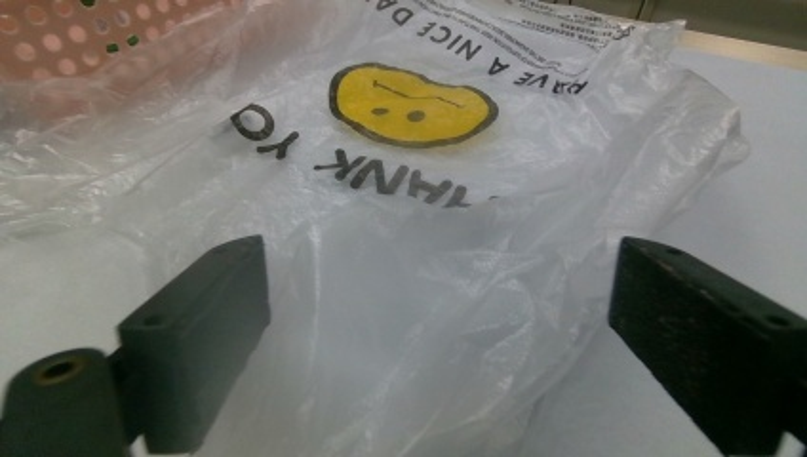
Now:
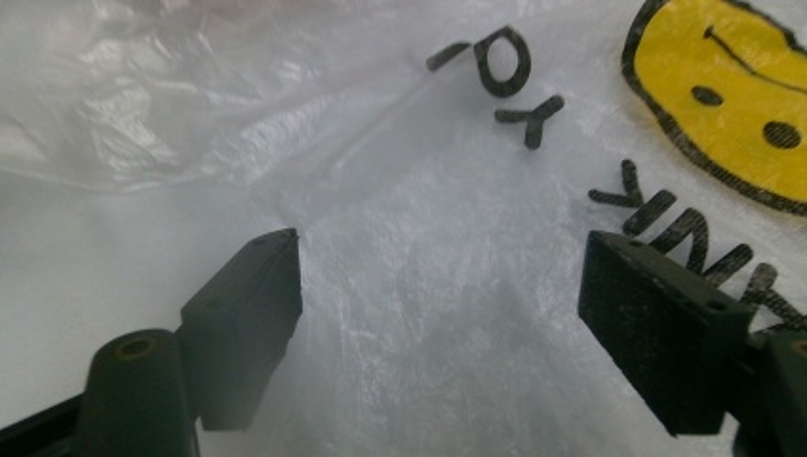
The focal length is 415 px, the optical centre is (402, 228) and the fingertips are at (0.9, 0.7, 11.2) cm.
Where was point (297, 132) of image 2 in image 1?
[123, 182]
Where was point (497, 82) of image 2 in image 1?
[253, 132]
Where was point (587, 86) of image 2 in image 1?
[311, 123]
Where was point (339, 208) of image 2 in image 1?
[160, 214]
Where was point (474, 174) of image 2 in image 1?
[247, 179]
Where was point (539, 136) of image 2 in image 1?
[284, 152]
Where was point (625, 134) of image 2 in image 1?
[336, 139]
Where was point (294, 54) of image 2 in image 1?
[119, 149]
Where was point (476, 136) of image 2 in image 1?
[247, 162]
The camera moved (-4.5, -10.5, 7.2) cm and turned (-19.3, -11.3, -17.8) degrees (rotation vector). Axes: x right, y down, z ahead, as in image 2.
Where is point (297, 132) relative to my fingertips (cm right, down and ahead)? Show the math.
Same point in image 1: (123, 182)
Lens distortion: small
Without the rotation = (123, 182) rotated by (19.3, 11.3, 17.8) degrees = (250, -33)
Disparity in y = -33 − 132 = -165 px
Pixels from centre = -33 − 228 = -261 px
Depth = (focal length × move down − pixels from centre × move ahead) ÷ disparity = (415 × (-10.5) − (-261) × 7.2) ÷ (-165) = (-4357.5 − (-1879.2)) ÷ (-165) = -2478.3 ÷ (-165) = 15.0 cm
Right of the camera = (x − centre x) × depth ÷ focal length = (297 − 402) × 15.0 ÷ 415 = -3.8 cm
Down from the camera = (y − centre y) × depth ÷ focal length = (132 − 228) × 15.0 ÷ 415 = -3.5 cm
Offset = (right, down, depth) − fingertips = (-3.8, -3.5, 15.0) − (0.9, 0.7, 11.2) = (-4.7, -4.2, 3.8) cm
Between the fingers? no
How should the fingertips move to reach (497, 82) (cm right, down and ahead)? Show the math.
Same point in image 1: (253, 132)
Lens distortion: small
Without the rotation = (253, 132) rotated by (19.3, 11.3, 17.8) degrees = (386, -60)
Disparity in y = -60 − 82 = -142 px
Pixels from centre = -60 − 228 = -288 px
Depth = (focal length × move down − pixels from centre × move ahead) ÷ disparity = (415 × (-10.5) − (-288) × 7.2) ÷ (-142) = (-4357.5 − (-2073.6)) ÷ (-142) = -2283.9 ÷ (-142) = 16.1 cm
Right of the camera = (x − centre x) × depth ÷ focal length = (497 − 402) × 16.1 ÷ 415 = 3.7 cm
Down from the camera = (y − centre y) × depth ÷ focal length = (82 − 228) × 16.1 ÷ 415 = -5.7 cm
Offset = (right, down, depth) − fingertips = (3.7, -5.7, 16.1) − (0.9, 0.7, 11.2) = (2.8, -6.4, 4.9) cm
Between the fingers? no
